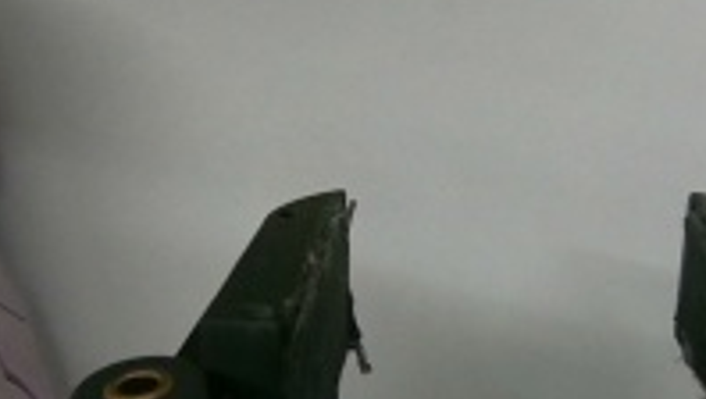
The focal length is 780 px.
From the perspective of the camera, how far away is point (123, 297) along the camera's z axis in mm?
148

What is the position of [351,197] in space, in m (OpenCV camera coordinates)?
(0.000, 0.000, 0.153)

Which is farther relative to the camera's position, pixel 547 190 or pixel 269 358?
pixel 547 190

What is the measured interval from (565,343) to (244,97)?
0.290ft

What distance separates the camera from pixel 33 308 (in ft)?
0.494

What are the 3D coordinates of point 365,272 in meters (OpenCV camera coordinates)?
(0.003, 0.013, 0.142)

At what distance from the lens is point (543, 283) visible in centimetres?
13.4

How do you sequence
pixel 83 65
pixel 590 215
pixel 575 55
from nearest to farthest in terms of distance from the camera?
1. pixel 590 215
2. pixel 575 55
3. pixel 83 65

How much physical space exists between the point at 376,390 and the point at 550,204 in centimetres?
4.8

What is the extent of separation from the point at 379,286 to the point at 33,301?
0.065m

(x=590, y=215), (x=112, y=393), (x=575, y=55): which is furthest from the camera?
(x=575, y=55)

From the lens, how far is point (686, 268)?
0.093 meters

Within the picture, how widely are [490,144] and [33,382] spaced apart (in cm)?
9.1

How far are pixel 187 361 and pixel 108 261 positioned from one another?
0.086 meters

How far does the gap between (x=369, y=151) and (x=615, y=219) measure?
0.051 metres

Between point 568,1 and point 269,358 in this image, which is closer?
point 269,358

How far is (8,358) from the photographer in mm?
123

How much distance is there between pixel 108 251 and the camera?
0.509 feet

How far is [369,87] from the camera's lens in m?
0.169

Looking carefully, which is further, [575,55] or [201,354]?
[575,55]

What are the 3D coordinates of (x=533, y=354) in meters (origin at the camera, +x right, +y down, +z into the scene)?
(0.030, 0.026, 0.127)

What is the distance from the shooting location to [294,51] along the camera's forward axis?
0.589ft

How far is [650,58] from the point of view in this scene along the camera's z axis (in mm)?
160
